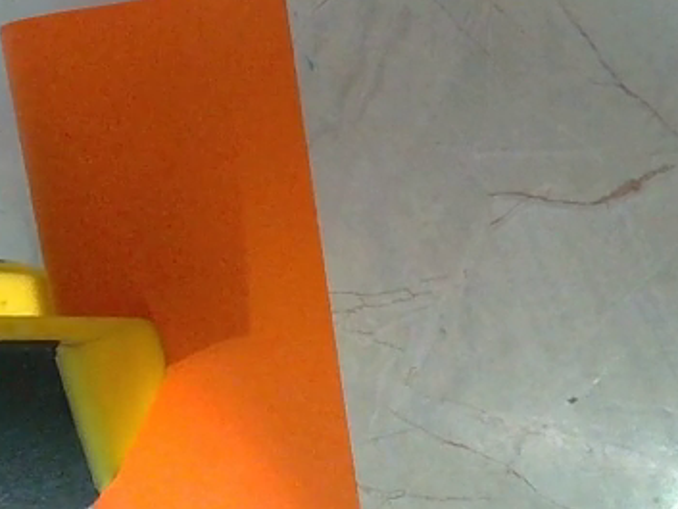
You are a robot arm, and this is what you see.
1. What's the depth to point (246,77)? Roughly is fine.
~163 mm
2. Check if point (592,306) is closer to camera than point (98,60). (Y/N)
Y
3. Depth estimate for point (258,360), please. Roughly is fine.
~180 mm
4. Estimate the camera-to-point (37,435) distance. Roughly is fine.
~151 mm
